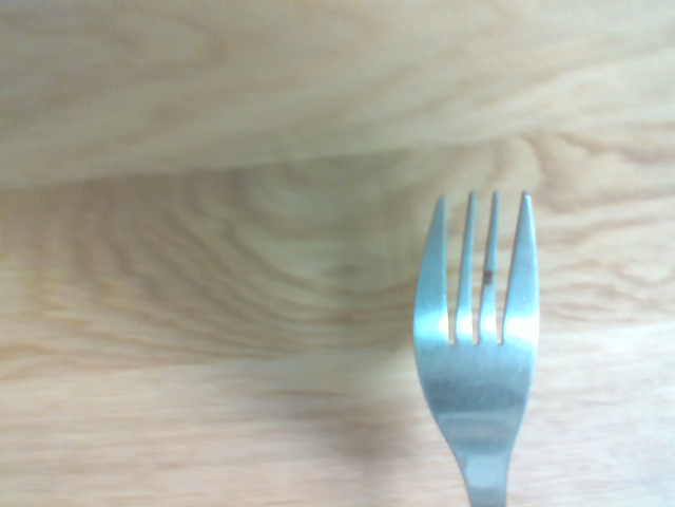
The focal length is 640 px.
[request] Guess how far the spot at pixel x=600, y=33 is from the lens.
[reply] 17.8 cm
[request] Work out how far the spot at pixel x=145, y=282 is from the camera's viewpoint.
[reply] 17.9 cm
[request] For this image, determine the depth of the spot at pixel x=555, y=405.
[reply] 18.0 cm
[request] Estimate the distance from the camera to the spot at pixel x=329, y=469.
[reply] 18.1 cm
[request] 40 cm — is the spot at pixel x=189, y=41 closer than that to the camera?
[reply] yes
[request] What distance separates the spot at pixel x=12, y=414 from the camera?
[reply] 18.0 cm
